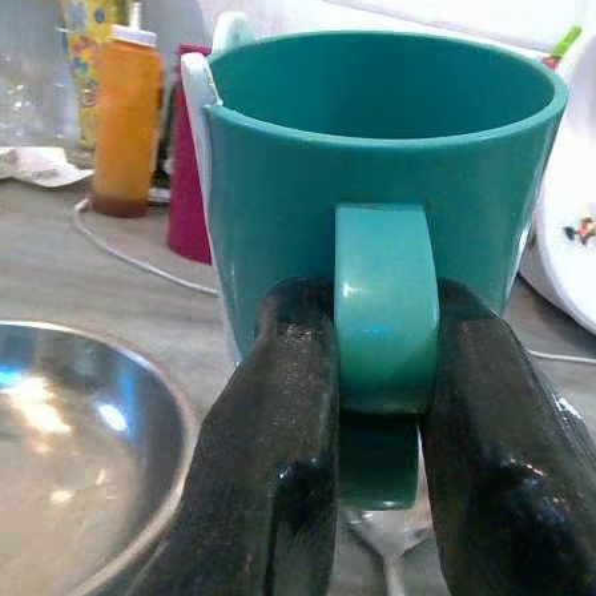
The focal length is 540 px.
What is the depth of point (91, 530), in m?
0.18
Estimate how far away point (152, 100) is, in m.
0.47
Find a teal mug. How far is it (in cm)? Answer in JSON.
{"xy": [370, 162], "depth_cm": 8.3}
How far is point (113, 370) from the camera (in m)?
0.23
